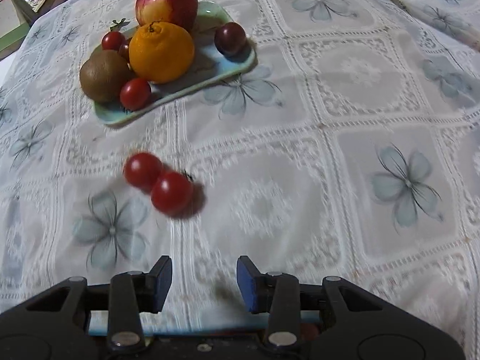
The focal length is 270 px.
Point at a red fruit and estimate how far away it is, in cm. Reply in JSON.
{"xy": [172, 192], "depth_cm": 20.9}
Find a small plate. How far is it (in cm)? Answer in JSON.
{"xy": [210, 67], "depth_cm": 27.0}
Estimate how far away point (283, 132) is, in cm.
22.2
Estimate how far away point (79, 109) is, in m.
0.285
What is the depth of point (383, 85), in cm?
21.3
